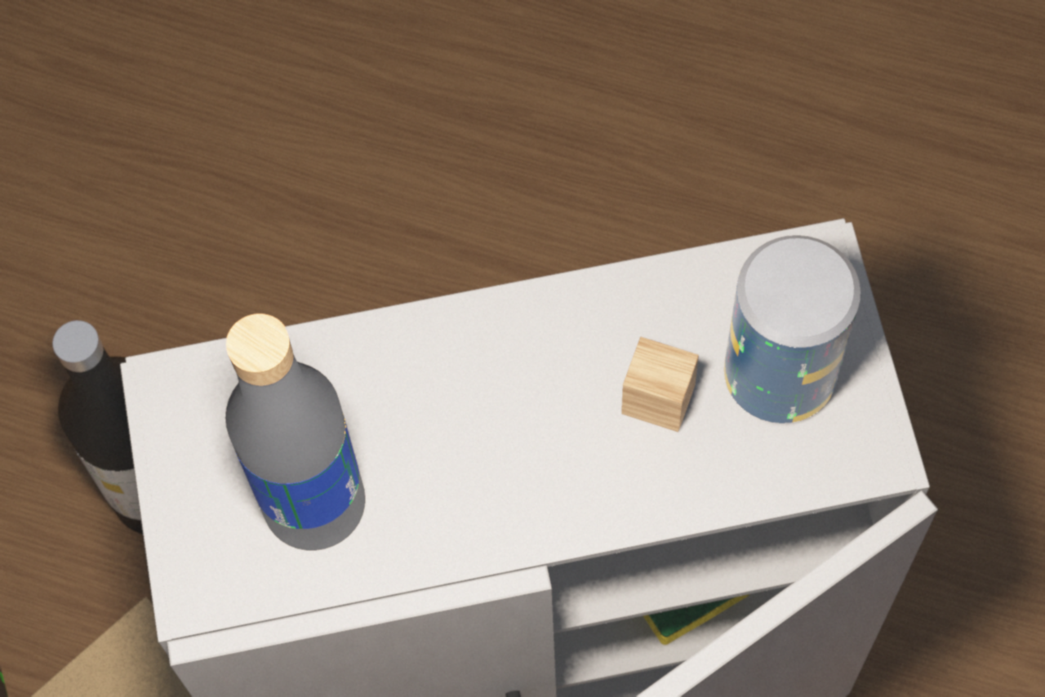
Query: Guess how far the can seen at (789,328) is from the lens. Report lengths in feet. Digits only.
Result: 3.7
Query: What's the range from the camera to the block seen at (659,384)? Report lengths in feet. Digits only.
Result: 3.9
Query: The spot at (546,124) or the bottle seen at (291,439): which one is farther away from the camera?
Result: spot at (546,124)
